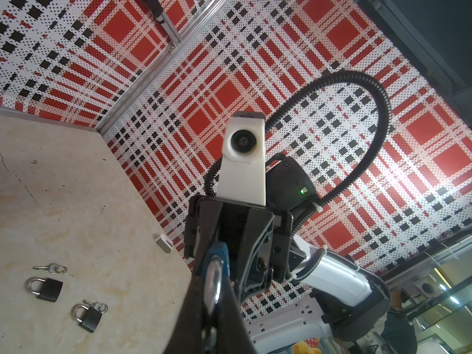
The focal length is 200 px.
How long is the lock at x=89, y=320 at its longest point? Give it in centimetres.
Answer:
around 5.1 centimetres
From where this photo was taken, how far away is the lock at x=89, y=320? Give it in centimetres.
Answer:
around 36.9 centimetres
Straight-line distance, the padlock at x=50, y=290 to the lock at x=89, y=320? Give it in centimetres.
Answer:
around 8.7 centimetres
